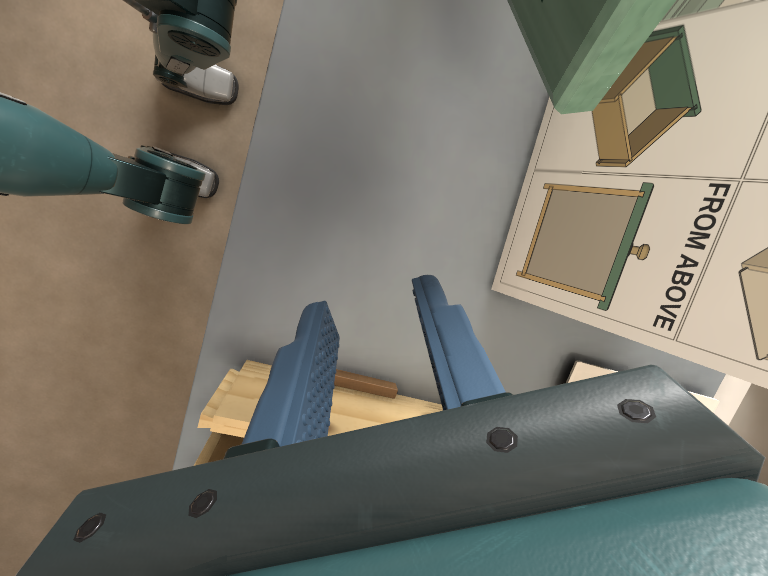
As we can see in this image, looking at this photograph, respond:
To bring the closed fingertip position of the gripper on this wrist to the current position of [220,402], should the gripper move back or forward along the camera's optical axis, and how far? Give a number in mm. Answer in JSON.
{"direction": "forward", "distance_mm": 100}

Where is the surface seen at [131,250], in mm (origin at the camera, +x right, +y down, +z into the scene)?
(-740, -110, 1037)

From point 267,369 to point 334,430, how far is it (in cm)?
9.2

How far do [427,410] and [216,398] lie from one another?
18.4 centimetres

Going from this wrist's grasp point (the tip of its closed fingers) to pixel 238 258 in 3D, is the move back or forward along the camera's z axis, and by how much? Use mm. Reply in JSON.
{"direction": "forward", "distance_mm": 146}

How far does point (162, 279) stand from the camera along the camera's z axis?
3.497 ft

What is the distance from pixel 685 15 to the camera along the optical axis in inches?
9.03

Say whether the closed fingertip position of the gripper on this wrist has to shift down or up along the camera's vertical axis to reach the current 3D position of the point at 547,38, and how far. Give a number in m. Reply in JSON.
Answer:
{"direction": "up", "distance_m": 0.112}

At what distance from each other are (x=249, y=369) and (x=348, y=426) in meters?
0.10

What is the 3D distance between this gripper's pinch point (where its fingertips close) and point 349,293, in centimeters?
16.8

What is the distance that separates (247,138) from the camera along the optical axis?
3.315ft

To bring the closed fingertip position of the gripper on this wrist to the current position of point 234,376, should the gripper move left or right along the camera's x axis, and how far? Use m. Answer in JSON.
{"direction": "left", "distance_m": 0.118}

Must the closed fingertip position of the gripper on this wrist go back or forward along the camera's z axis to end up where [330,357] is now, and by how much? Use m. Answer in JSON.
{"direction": "back", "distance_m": 0.019}

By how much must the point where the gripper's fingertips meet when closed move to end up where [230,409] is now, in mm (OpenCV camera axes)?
(-102, 75, 93)

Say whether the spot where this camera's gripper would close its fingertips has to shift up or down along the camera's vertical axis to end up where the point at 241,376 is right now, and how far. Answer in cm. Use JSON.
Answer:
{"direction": "down", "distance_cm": 6.4}

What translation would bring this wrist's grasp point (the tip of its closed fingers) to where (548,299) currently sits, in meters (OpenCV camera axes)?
(0.138, 0.000, 0.135)

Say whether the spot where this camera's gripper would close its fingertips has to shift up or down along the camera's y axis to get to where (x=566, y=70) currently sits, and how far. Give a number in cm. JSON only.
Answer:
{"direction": "up", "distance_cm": 9.4}

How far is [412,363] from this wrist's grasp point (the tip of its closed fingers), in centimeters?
20.2

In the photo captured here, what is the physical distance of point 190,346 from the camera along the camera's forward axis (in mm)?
1122

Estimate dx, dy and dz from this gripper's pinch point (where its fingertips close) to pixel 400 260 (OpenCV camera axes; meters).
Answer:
(0.019, -0.034, 0.165)
